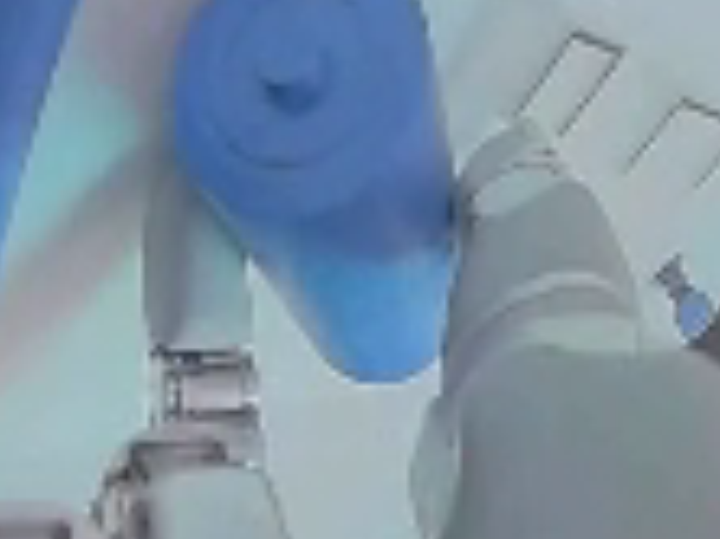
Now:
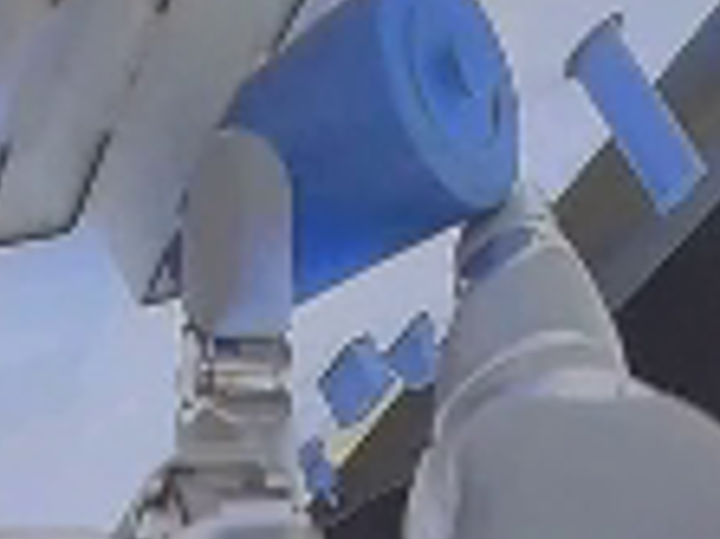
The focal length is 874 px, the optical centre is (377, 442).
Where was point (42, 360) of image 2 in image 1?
[367, 377]
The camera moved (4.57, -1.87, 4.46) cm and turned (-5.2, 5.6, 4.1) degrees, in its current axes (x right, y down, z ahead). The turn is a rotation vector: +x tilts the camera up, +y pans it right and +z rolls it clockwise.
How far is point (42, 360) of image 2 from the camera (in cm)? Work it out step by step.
Match in image 1: (367, 377)
Lens distortion: too large to triangulate
Estimated depth ≈ 18.0 cm
